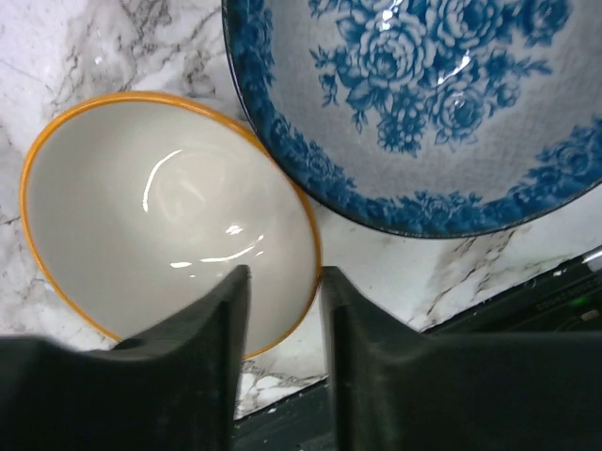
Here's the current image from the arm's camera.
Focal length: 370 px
Input: distance camera point (574,343)
Output: The depth is 35 millimeters.
Input: What is the distance between the camera and point (75,347)?
Output: 243 millimeters or so.
Input: Is the camera closer to point (121,63) than to point (499,314)? (Y/N)
Output: Y.
